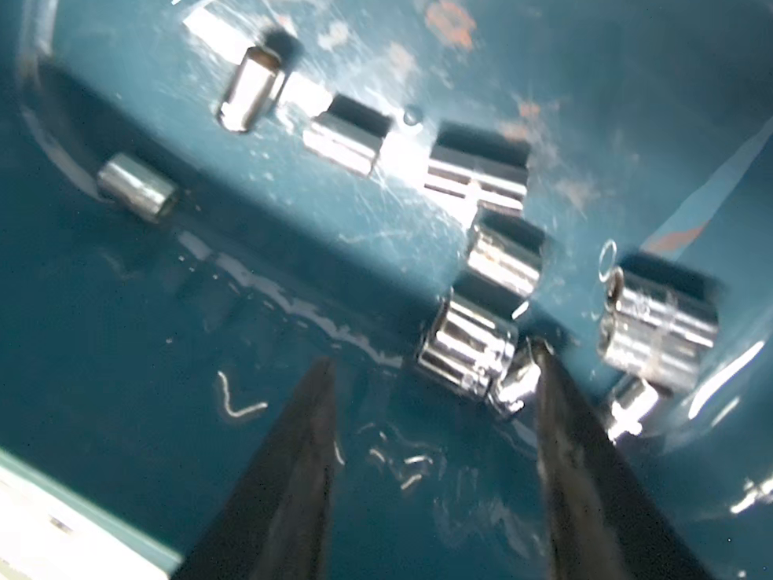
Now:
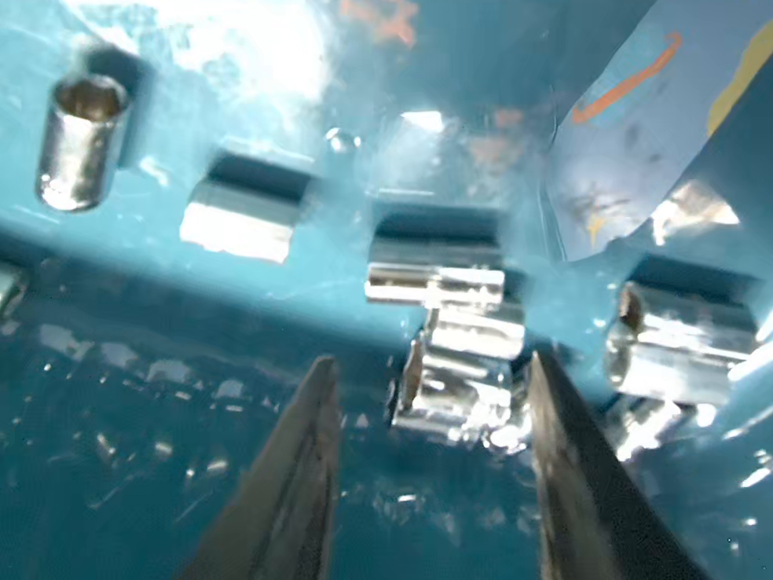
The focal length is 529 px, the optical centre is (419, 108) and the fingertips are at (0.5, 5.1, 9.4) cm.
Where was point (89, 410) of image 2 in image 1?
[201, 299]
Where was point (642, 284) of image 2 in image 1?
[627, 270]
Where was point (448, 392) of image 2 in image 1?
[464, 337]
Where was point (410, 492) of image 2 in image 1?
[421, 450]
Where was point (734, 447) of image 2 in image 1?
[704, 446]
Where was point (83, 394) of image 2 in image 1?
[199, 284]
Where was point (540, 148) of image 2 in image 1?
[550, 138]
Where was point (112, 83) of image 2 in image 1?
[275, 54]
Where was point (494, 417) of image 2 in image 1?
[499, 364]
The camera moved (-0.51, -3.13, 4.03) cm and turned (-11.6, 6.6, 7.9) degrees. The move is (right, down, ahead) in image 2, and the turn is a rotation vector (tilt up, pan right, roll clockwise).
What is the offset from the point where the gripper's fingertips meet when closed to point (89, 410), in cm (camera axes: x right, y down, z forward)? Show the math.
Same point in image 1: (201, 299)
Lens distortion: small
With the camera's turn undone = (201, 299) rotated by (11.6, -6.6, -7.9) degrees = (163, 223)
Parallax in y = 223 - 410 = -187 px
Pixels from centre = 223 - 108 = 115 px
Depth = (focal length * move down - pixels from centre * move ahead) / parallax = (529 * (-3.13) - 115 * 4.03) / (-187) = (-1655.77 - 463.45) / (-187) = -2119.22 / (-187) = 11.3 cm
Right of the camera ≈ -7.1 cm
Down from the camera ≈ 6.0 cm
From the fingertips = (right, down, depth) - fingertips = (-7.1, 6.0, 11.3) - (0.5, 5.1, 9.4) = (-7.6, 0.9, 1.9) cm
Between the fingers? no
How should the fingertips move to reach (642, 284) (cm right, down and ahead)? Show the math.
Same point in image 1: (627, 270)
Lens distortion: small
With the camera's turn undone = (627, 270) rotated by (11.6, -6.6, -7.9) degrees = (565, 131)
Parallax in y = 131 - 284 = -153 px
Pixels from centre = 131 - 108 = 23 px
Depth = (focal length * move down - pixels from centre * move ahead) / parallax = (529 * (-3.13) - 23 * 4.03) / (-153) = (-1655.77 - 92.69) / (-153) = -1748.46 / (-153) = 11.4 cm
Right of the camera ≈ 4.8 cm
Down from the camera ≈ 3.5 cm
From the fingertips = (right, down, depth) - fingertips = (4.8, 3.5, 11.4) - (0.5, 5.1, 9.4) = (4.3, -1.6, 2.0) cm
Between the fingers? no
